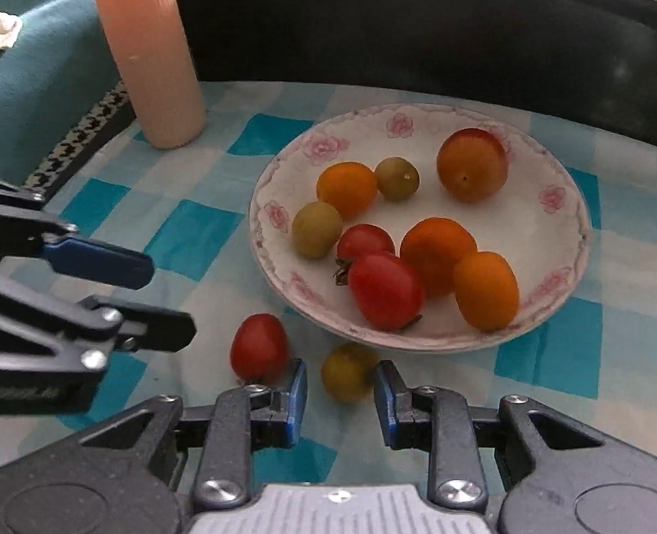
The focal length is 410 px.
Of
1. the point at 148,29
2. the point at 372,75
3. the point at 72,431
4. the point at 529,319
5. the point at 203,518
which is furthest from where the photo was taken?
the point at 372,75

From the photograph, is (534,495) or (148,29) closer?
(534,495)

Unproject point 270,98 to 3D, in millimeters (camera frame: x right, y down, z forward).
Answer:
(-53, -153, 348)

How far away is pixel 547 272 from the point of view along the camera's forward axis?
18.1 centimetres

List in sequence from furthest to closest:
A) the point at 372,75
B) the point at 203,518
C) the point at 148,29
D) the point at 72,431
1. the point at 372,75
2. the point at 148,29
3. the point at 72,431
4. the point at 203,518

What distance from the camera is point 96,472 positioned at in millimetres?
54

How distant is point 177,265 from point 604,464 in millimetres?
235

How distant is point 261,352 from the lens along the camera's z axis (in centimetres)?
17.2

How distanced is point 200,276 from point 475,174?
6.55 inches

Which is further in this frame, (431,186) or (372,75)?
(372,75)

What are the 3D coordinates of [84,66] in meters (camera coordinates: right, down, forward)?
(-0.217, -0.179, 0.284)

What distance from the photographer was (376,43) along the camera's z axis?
0.960 feet

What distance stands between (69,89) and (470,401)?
376 millimetres

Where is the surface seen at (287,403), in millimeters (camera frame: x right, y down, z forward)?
(-11, 36, 103)

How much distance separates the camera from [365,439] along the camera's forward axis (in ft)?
0.539

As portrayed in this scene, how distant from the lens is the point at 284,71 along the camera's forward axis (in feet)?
1.154

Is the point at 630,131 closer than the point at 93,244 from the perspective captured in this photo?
No

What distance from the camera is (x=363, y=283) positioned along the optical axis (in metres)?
0.171

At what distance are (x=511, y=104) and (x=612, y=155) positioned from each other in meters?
0.091

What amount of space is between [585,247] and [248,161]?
0.761 feet

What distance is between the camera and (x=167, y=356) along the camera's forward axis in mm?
201

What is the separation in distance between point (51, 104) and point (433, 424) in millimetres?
360

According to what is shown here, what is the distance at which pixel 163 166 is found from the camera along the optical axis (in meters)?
0.306
